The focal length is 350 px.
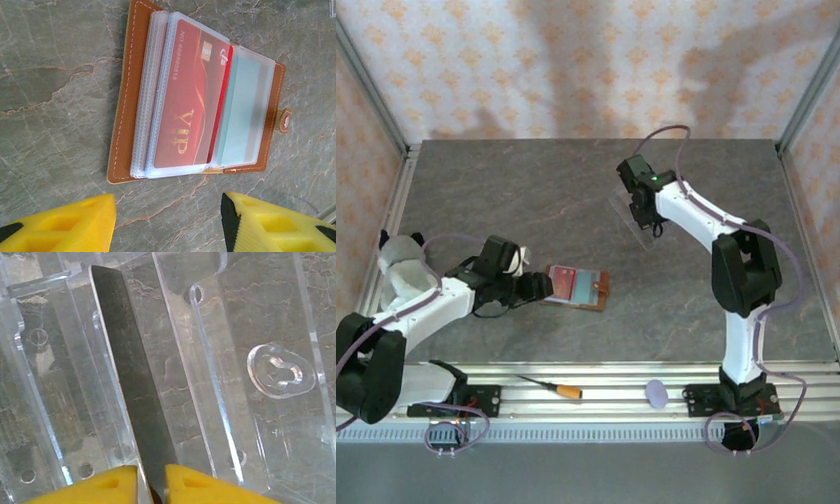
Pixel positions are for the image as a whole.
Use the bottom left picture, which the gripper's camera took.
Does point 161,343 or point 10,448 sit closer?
point 10,448

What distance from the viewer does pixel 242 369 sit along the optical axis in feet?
0.688

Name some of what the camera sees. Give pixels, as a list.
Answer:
- dark flat strip (131, 372)

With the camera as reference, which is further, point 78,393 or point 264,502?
point 78,393

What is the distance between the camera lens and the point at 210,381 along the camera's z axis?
0.202 metres

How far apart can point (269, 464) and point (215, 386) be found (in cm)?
6.7

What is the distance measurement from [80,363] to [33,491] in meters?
0.065

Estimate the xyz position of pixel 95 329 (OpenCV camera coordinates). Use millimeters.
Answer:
(-36, -24, 170)

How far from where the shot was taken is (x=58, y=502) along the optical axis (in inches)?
2.81

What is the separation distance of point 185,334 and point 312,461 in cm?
13.0

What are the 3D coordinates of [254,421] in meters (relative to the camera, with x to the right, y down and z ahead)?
(0.053, 0.027, 0.219)

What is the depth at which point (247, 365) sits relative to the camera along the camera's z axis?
0.692 ft

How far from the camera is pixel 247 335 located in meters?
0.208

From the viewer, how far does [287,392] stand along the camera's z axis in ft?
0.743

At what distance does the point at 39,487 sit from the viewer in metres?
0.170

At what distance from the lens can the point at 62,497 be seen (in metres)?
0.074

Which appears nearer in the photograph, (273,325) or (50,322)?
(50,322)
